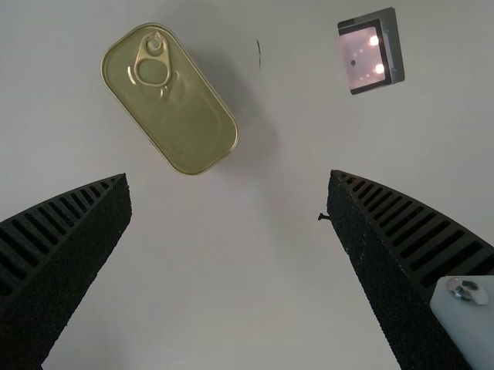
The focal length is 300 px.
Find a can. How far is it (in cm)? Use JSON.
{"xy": [150, 73], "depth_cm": 20.1}
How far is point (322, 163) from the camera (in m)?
0.277
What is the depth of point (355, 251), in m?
0.100
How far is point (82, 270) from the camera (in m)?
0.090
